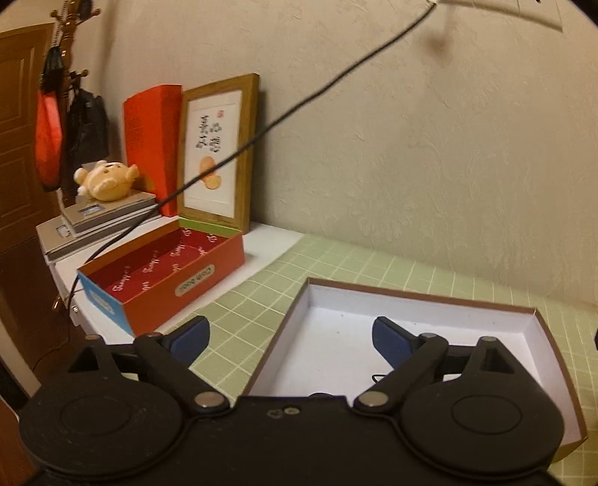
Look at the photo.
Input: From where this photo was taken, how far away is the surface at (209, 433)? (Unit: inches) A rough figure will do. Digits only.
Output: 2
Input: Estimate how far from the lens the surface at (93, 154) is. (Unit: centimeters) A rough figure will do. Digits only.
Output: 83
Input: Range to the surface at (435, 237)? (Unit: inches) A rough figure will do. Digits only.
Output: 18
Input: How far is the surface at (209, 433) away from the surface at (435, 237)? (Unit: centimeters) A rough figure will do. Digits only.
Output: 50
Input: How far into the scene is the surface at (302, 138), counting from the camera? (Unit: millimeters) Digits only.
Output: 525
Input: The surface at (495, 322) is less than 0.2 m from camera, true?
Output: no
